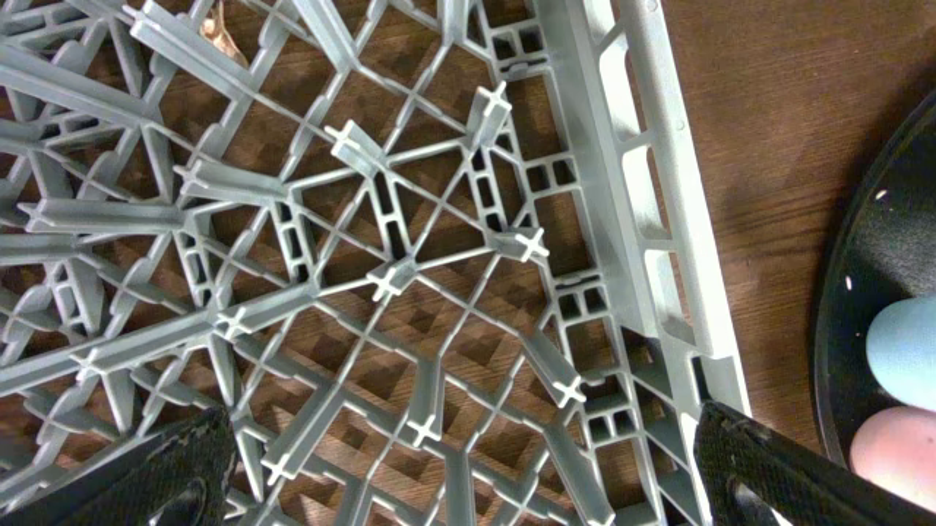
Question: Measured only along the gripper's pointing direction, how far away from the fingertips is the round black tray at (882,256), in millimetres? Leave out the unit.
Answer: 168

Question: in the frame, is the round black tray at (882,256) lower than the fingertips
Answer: no

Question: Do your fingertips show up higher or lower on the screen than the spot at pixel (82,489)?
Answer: higher

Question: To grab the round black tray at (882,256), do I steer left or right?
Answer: right

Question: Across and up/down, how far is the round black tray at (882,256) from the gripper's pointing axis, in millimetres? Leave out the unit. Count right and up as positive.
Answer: (231, -39)

